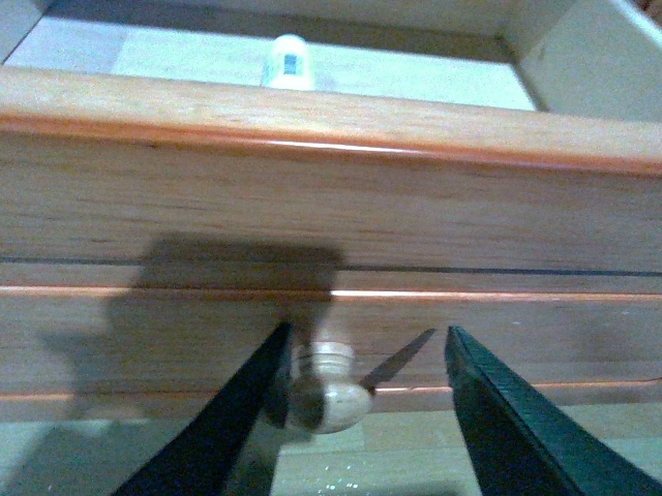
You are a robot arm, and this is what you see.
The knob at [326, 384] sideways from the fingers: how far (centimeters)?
left: 1.0
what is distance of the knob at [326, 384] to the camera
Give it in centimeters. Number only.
10.5
